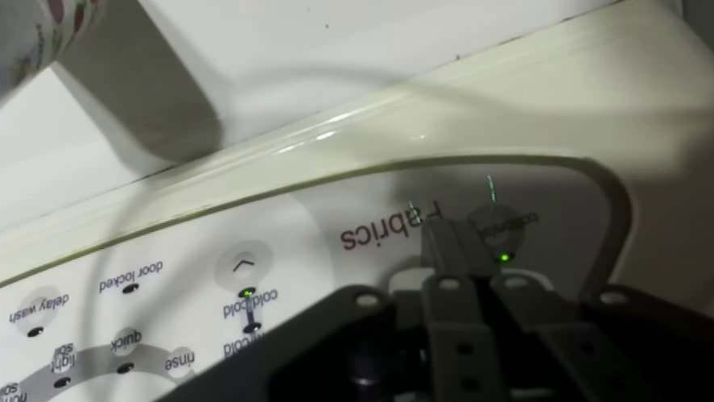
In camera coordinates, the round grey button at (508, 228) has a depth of 17.7 centimeters.
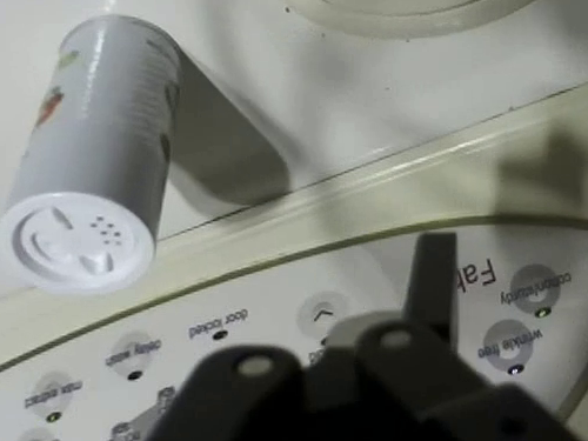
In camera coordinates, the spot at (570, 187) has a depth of 30.9 centimeters.
